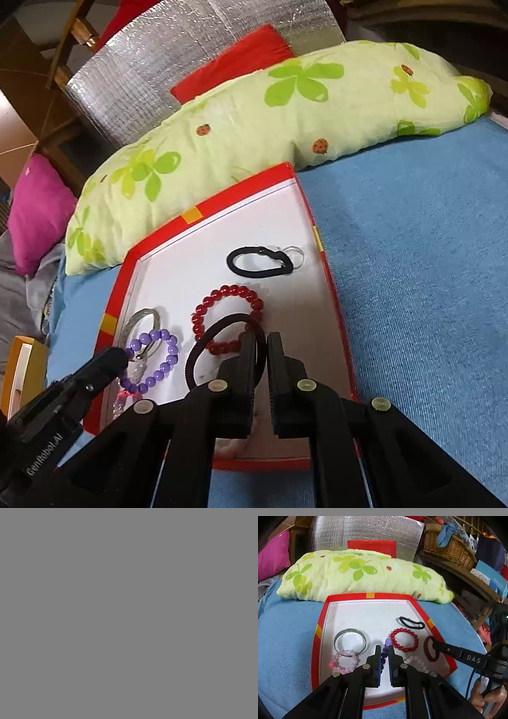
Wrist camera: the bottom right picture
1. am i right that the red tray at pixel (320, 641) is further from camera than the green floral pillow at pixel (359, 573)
No
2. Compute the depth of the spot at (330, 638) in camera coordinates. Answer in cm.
About 18 centimetres
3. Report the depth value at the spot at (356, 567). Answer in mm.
About 246 millimetres
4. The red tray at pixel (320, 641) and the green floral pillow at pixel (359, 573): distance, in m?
About 0.21 metres
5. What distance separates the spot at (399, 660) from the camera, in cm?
About 9 centimetres
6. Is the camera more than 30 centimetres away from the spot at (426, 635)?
No
